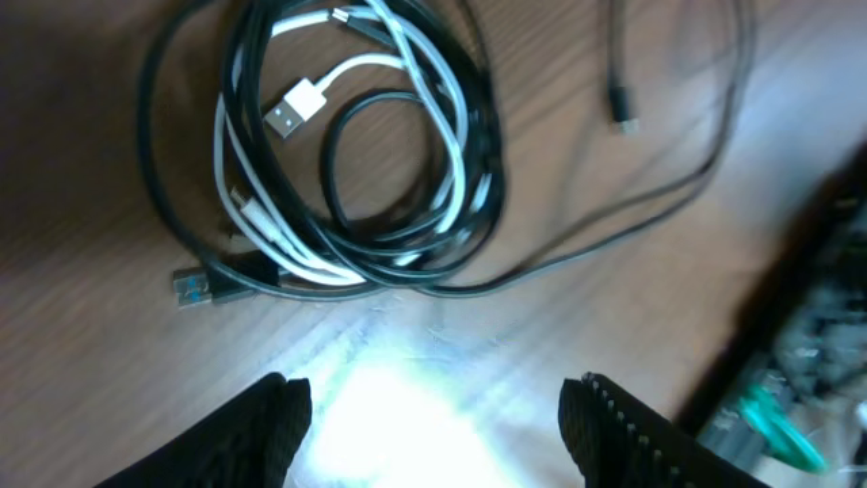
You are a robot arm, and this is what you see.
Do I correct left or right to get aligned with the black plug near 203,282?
Left.
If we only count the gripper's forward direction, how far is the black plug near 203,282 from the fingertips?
91mm.
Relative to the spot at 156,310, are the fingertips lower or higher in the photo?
Lower.
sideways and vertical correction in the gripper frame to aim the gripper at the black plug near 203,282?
99mm left and 25mm down.
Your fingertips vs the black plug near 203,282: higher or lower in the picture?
Lower.
